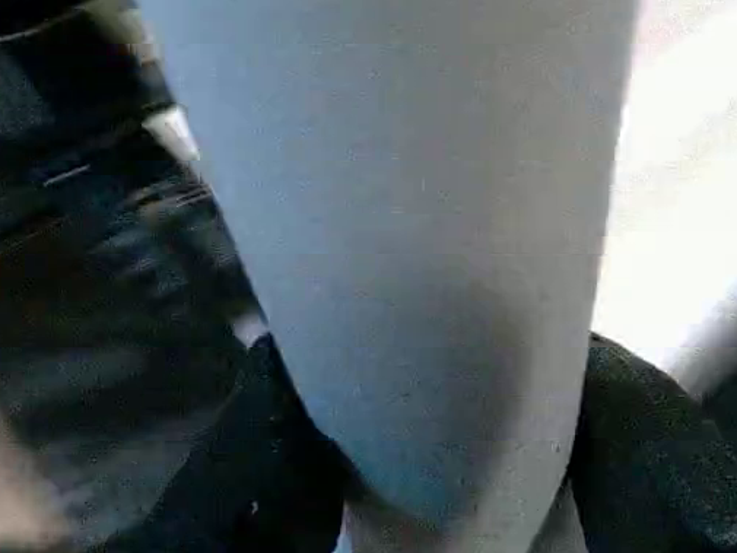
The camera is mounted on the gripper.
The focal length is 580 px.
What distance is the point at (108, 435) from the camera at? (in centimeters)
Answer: 16.6 cm
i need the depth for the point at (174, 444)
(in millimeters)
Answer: 160 mm
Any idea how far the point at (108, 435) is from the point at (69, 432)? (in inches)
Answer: 0.5 in
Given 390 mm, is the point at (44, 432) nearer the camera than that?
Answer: Yes
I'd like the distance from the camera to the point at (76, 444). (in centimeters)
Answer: 16.6 cm
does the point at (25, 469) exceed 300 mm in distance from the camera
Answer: No
